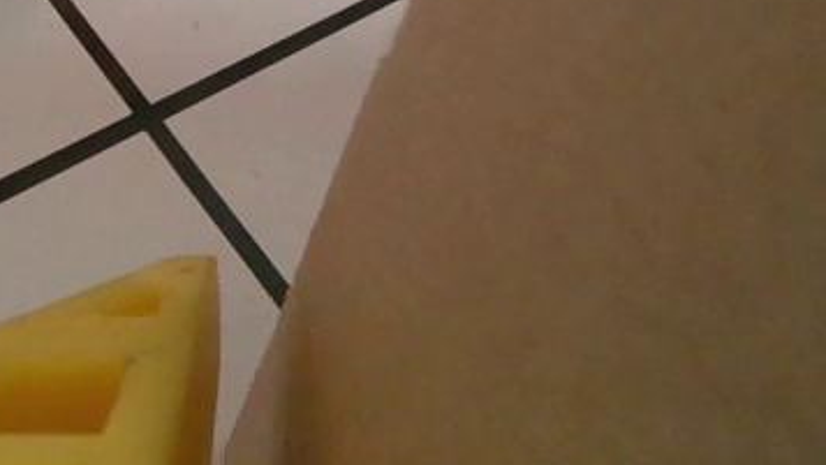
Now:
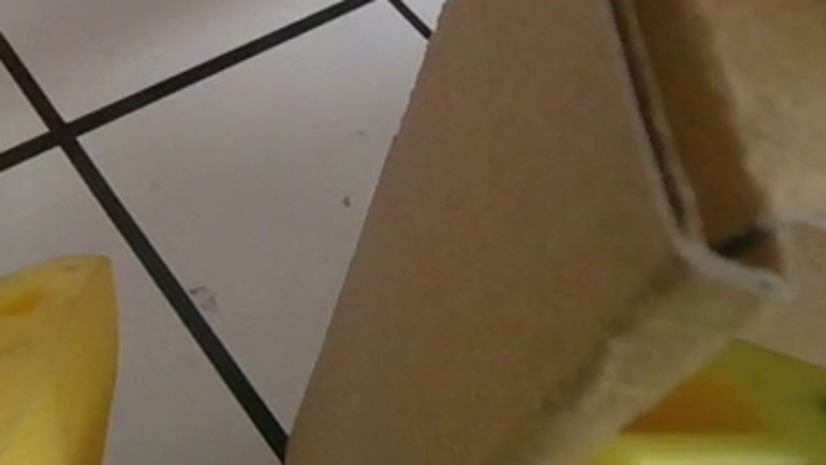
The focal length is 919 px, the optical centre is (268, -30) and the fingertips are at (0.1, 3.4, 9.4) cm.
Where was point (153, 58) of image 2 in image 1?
[241, 29]
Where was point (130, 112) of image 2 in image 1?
[220, 90]
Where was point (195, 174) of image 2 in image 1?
[297, 159]
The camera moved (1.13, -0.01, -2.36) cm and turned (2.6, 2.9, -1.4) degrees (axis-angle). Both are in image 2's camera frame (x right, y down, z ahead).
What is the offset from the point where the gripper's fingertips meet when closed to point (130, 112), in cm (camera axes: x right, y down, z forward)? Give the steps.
Match in image 1: (220, 90)
Lens distortion: small
Without the rotation = (220, 90) rotated by (-2.6, -2.9, 1.4) degrees = (169, 131)
Shift in x = 169 − 130 = 39 px
Pixels from centre = 169 − 268 = -99 px
Depth = (focal length × move right − pixels from centre × move ahead) / shift = (919 × 1.13 − (-99) × (-2.36)) / 39 = (1038.47 − 233.64) / 39 = 804.83 / 39 = 20.6 cm
Right of the camera = (x − centre x) × depth / focal length = (130 − 268) × 20.6 / 919 = -3.1 cm
Down from the camera = (y − centre y) × depth / focal length = (112 − (-30)) × 20.6 / 919 = 3.2 cm
Offset = (right, down, depth) − fingertips = (-3.1, 3.2, 20.6) − (0.1, 3.4, 9.4) = (-3.2, -0.2, 11.2) cm
Would the fingertips close on that exact spot? no
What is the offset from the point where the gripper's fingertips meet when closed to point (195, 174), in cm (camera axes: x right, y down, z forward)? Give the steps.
Match in image 1: (297, 159)
Lens distortion: small
Without the rotation = (297, 159) rotated by (-2.6, -2.9, 1.4) degrees = (245, 203)
Shift in x = 245 − 195 = 50 px
Pixels from centre = 245 − 268 = -23 px
Depth = (focal length × move right − pixels from centre × move ahead) / shift = (919 × 1.13 − (-23) × (-2.36)) / 50 = (1038.47 − 54.28) / 50 = 984.19 / 50 = 19.7 cm
Right of the camera = (x − centre x) × depth / focal length = (195 − 268) × 19.7 / 919 = -1.6 cm
Down from the camera = (y − centre y) × depth / focal length = (174 − (-30)) × 19.7 / 919 = 4.4 cm
Offset = (right, down, depth) − fingertips = (-1.6, 4.4, 19.7) − (0.1, 3.4, 9.4) = (-1.7, 1.0, 10.3) cm
Would the fingertips close on that exact spot? no
